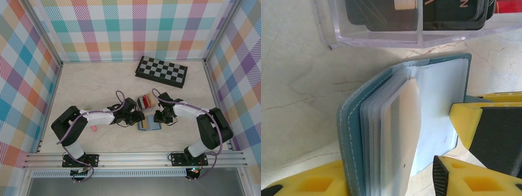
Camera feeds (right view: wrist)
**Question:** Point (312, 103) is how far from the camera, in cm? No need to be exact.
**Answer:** Somewhere near 9 centimetres.

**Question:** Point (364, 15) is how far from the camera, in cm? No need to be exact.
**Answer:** Somewhere near 8 centimetres.

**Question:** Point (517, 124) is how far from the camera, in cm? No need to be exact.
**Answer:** Somewhere near 12 centimetres.

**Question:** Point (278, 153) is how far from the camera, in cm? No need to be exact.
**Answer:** Somewhere near 9 centimetres.

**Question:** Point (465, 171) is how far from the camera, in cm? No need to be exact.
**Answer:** Somewhere near 7 centimetres.

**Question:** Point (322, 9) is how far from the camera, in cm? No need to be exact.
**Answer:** Somewhere near 8 centimetres.

